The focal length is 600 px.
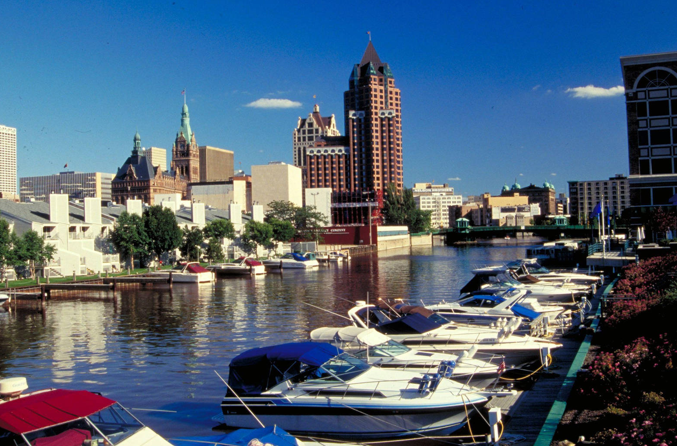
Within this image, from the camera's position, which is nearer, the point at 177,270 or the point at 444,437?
the point at 444,437

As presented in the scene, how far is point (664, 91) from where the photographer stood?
3126 inches

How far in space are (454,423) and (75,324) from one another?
1223 inches

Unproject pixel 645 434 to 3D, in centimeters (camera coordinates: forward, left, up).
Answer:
(849, -431, -297)

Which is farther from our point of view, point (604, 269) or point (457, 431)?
point (604, 269)

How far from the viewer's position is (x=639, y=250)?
51834 millimetres

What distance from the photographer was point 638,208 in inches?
3180

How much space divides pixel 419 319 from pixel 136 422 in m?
14.1

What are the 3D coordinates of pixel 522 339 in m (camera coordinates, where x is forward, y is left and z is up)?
(23.03, -7.02, -4.47)

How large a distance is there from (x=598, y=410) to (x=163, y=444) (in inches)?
350

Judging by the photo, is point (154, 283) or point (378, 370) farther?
point (154, 283)

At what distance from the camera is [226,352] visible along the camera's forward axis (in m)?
28.7

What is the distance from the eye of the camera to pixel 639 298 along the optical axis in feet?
70.7

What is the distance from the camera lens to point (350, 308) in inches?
1762

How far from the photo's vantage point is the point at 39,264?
63.5 m

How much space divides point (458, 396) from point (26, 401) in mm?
10414

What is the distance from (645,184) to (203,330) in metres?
66.8

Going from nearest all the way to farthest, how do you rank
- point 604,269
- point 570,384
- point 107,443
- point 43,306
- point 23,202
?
1. point 107,443
2. point 570,384
3. point 43,306
4. point 604,269
5. point 23,202

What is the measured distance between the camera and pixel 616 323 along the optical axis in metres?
17.8

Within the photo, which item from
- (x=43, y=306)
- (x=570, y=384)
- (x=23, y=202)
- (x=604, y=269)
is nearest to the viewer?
(x=570, y=384)

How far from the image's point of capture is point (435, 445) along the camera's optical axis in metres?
16.0

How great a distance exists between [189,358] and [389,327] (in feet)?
32.3

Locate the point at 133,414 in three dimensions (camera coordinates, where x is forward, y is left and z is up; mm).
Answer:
(19122, 6587, -6164)
